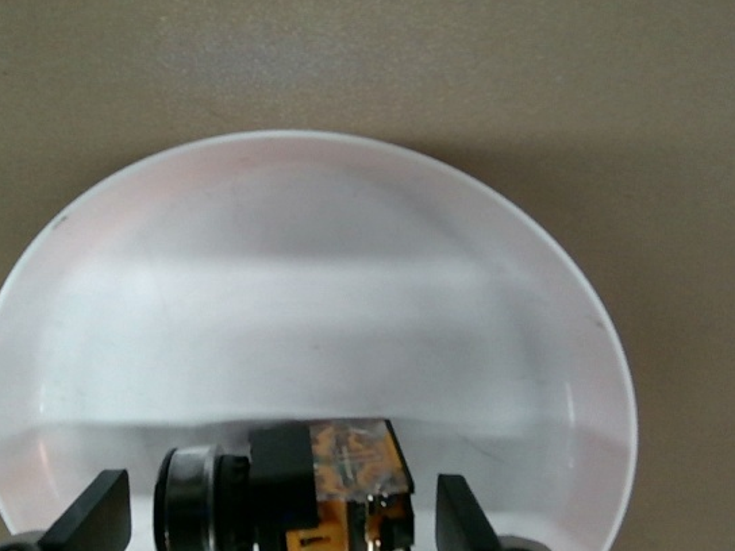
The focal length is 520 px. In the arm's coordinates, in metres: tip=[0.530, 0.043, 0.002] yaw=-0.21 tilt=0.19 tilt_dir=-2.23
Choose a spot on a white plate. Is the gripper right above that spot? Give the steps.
White plate: pixel (251, 277)
Going straight down, the gripper lands at: (287, 486)
Gap right in the picture ≈ -0.008 m
Gap up in the picture ≈ 0.067 m
Picture right, in the arm's axes = (cos(yaw), sin(yaw)) = (cos(-0.21), sin(-0.21)) = (0.978, -0.208)
Picture up, in the arm's axes = (-sin(yaw), cos(yaw)) = (0.208, 0.978)
Move = gap right * picture right + gap up * picture up = -0.008 * (0.978, -0.208) + 0.067 * (0.208, 0.978) = (0.006, 0.067) m
New position = tip + move = (0.530, 0.043) + (0.006, 0.067) = (0.536, 0.110) m
Distance to move = sqrt(0.006^2 + 0.067^2) = 0.067 m
Lined up (within 0.02 m)? 0.067 >= 0.02, so no
